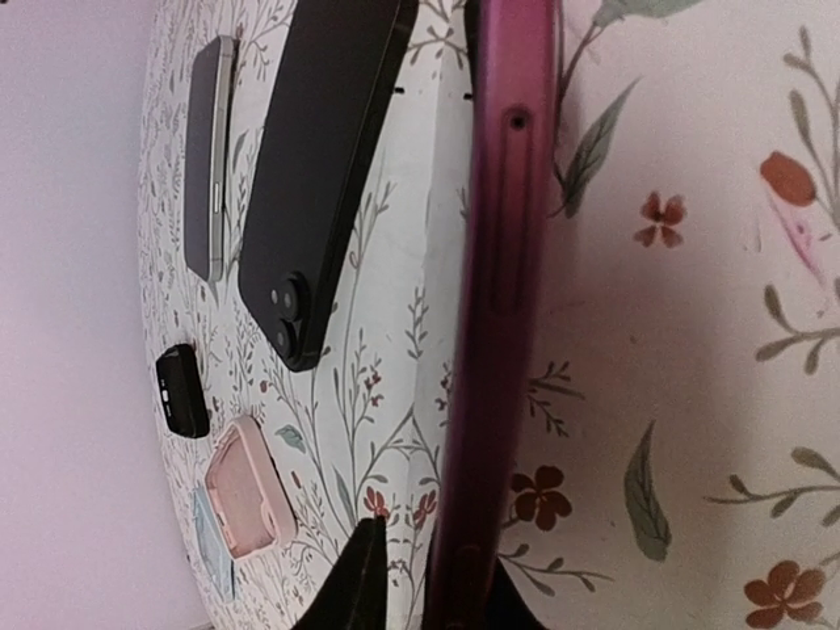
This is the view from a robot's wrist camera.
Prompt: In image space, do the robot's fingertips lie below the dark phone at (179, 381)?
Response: Yes.

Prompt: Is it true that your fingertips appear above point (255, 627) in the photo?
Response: Yes.

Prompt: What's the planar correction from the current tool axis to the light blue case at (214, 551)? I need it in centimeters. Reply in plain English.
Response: Slide 21.0cm to the left and 30.6cm down.

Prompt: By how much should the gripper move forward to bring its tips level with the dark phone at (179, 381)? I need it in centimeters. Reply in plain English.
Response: Approximately 20.9cm.

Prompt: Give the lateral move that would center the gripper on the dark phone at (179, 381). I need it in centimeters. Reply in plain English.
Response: Roughly 19.6cm to the left for the dark phone at (179, 381).

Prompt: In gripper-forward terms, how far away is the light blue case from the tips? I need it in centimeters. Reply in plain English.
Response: Close to 17.7cm.

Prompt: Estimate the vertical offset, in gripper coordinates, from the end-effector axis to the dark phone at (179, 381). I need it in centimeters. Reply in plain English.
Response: In the tool frame, the vertical correction needed to align with the dark phone at (179, 381) is 10.8cm down.

